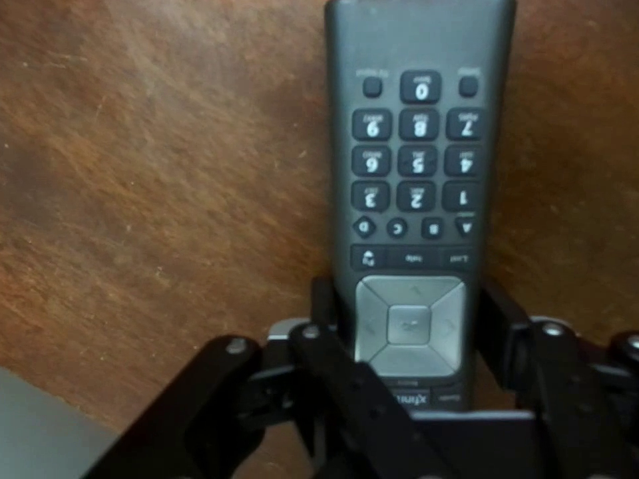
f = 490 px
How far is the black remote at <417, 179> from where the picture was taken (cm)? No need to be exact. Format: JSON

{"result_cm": 14}

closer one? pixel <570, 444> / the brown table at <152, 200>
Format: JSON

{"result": "pixel <570, 444>"}

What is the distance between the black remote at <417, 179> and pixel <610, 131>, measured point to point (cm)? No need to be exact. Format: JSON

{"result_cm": 7}

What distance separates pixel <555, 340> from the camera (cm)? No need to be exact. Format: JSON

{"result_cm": 12}

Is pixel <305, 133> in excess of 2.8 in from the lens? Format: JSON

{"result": true}

